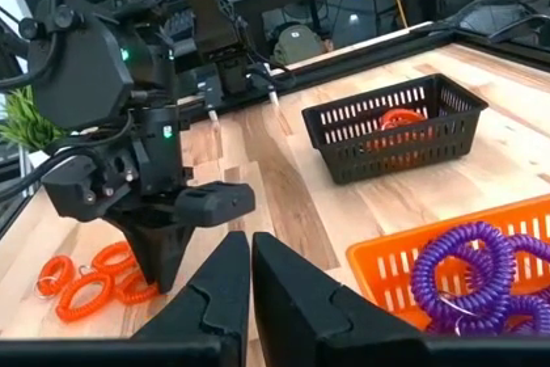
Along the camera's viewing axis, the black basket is 40.7 cm out.
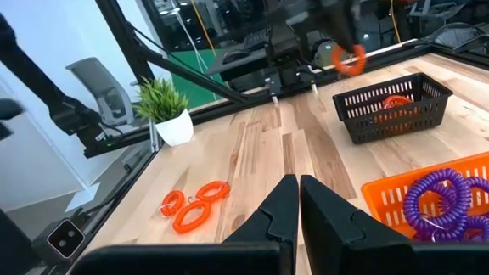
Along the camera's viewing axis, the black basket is 40.6 cm out.
